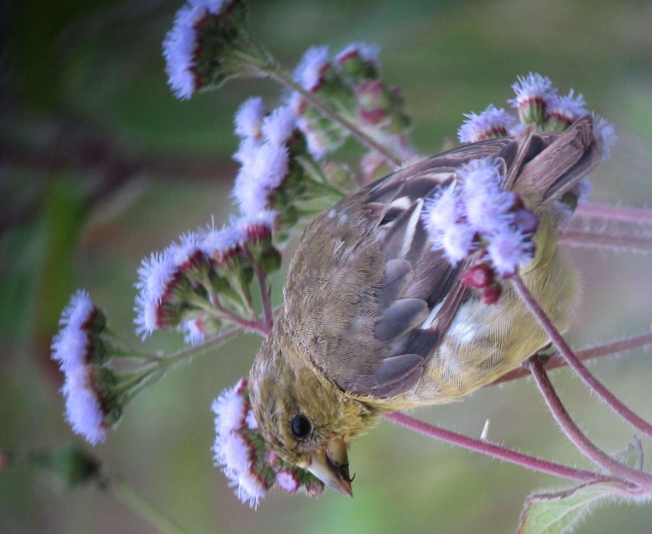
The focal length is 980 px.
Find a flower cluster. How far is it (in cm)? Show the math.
Pixel: (535, 113)
Opposite edges: (464, 115), (610, 124)
Span in pixels = √((610 - 464)² + (124 - 115)²) = 146 px
Actual span ≈ 3.2 cm
Distance = focal length · actual span / span in pixels = 980 · 3.2 / 146 = 21.5 cm
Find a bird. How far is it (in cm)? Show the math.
Pixel: (407, 302)
Opposite edges: (264, 435), (592, 128)
Span in pixels = √((592 - 264)² + (435 - 128)²) = 449 px
Actual span ≈ 9.6 cm
Distance = focal length · actual span / span in pixels = 980 · 9.6 / 449 = 21.0 cm
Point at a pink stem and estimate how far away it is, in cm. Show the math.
Pixel: (493, 449)
Opposite edges: (383, 416), (608, 478)
Span in pixels = √((608 - 383)² + (478 - 416)²) = 233 px
Actual span ≈ 4.7 cm
Distance = focal length · actual span / span in pixels = 980 · 4.7 / 233 = 19.8 cm
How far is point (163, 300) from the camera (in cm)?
22.1
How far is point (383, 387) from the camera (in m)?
0.21
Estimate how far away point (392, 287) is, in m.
0.21
